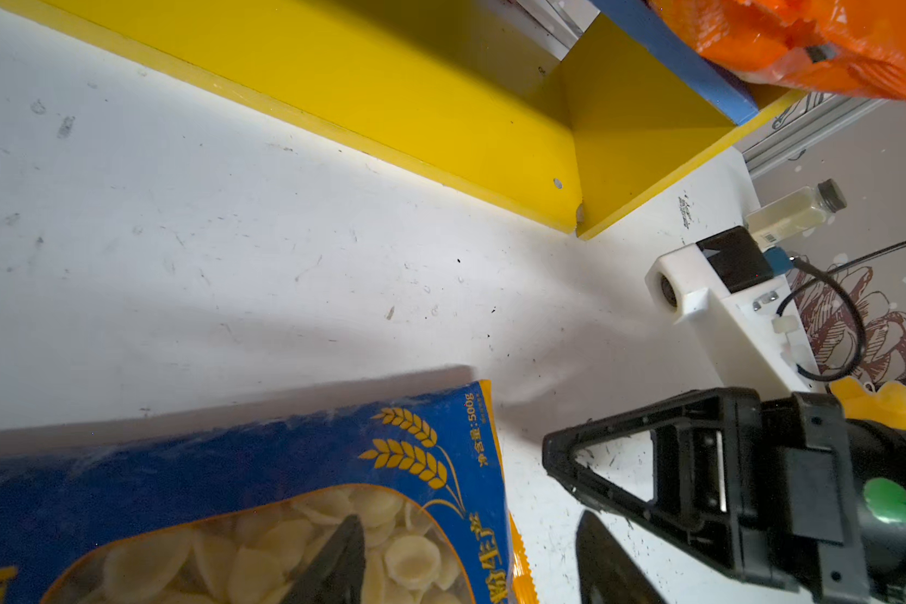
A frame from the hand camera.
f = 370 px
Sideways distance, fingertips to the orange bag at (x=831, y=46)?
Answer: 14.6 centimeters to the right
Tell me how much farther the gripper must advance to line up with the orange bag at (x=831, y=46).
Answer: approx. 11.4 centimeters
